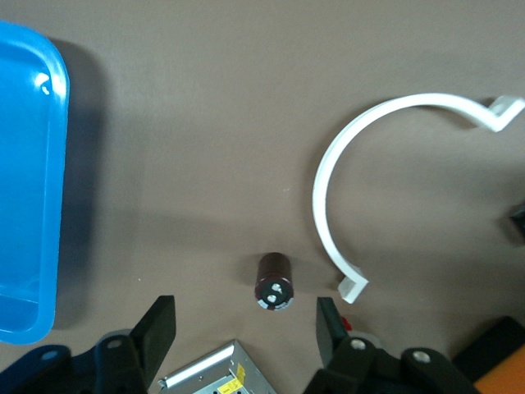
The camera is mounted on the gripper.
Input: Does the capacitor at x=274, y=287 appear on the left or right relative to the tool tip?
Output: right
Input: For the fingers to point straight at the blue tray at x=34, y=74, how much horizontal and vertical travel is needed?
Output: 17.6 cm to the left, 15.5 cm up
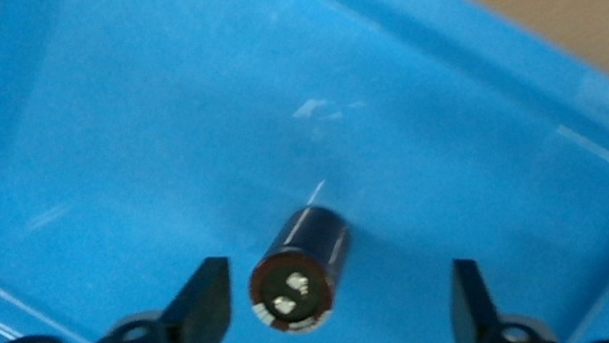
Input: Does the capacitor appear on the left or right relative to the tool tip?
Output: left
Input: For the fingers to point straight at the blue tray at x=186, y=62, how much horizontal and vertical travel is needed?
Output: 6.7 cm to the left, 7.6 cm up
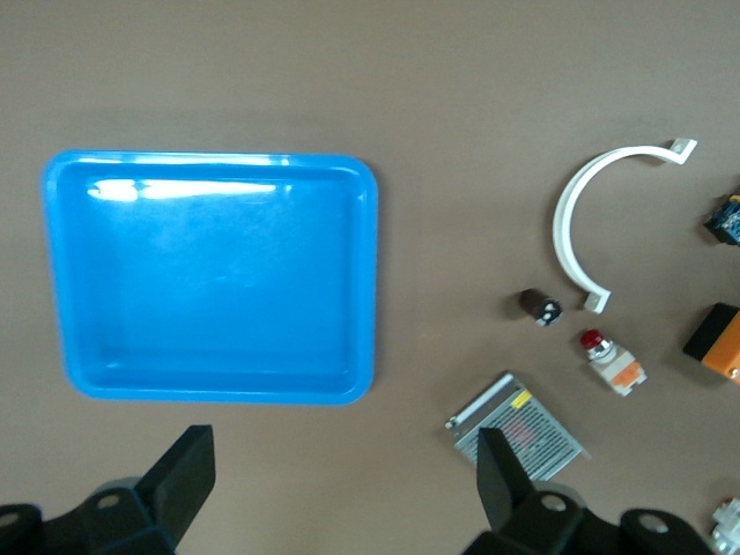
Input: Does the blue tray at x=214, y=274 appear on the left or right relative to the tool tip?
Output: left
